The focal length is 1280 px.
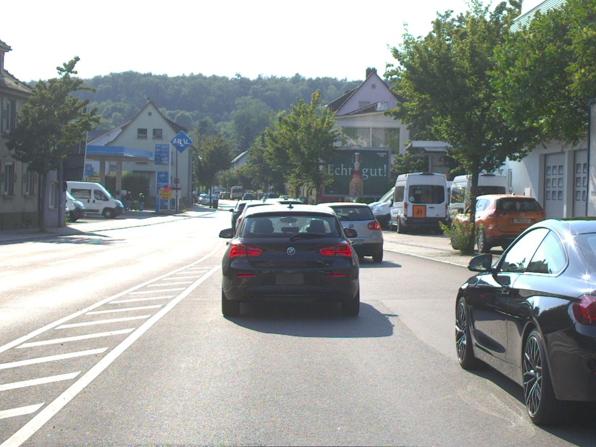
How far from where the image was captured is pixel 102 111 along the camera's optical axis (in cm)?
5978

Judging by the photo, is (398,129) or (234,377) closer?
(234,377)

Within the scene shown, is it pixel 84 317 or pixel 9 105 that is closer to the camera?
pixel 84 317

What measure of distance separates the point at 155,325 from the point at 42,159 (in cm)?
4270

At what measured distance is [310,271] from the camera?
50.5ft

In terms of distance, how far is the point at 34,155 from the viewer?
56.7 meters

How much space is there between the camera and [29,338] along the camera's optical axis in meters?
14.2

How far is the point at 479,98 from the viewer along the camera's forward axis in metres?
33.3

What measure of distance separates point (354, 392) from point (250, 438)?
213 centimetres

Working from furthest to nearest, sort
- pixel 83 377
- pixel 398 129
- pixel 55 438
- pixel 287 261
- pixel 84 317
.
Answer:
pixel 398 129
pixel 84 317
pixel 287 261
pixel 83 377
pixel 55 438

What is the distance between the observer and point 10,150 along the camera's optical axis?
58.5 metres

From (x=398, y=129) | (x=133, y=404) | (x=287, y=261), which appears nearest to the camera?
(x=133, y=404)

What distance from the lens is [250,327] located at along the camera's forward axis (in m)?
15.2

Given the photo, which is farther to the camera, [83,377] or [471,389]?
[83,377]

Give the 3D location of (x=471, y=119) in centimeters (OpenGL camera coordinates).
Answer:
(453, 270, -3319)

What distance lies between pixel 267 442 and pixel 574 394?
2.00 meters

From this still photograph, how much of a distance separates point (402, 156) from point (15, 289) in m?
51.7

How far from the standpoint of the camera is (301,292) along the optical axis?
15.3 meters

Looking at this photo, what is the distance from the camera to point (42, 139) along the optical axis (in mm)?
56072

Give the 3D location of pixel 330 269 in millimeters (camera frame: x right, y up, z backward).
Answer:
(388, -555, -15443)

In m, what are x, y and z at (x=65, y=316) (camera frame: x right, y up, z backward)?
(-3.01, -1.20, -16.56)

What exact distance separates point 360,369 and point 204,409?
8.33ft

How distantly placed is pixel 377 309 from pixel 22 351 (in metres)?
6.06
